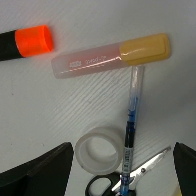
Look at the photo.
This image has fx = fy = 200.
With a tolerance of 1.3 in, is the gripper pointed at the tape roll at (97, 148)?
no
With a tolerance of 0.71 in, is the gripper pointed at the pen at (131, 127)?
no
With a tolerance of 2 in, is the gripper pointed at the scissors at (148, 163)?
no
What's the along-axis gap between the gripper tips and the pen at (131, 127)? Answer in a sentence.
In the pointing direction, the distance still to close between the jaws and the pen at (131, 127) is 1.9 in.
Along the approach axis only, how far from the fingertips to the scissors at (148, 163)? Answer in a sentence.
The along-axis distance from the fingertips to the scissors at (148, 163) works out to 1.1 in.
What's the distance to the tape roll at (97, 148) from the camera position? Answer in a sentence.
From where the picture was taken, the tape roll at (97, 148) is about 9.0 in away.
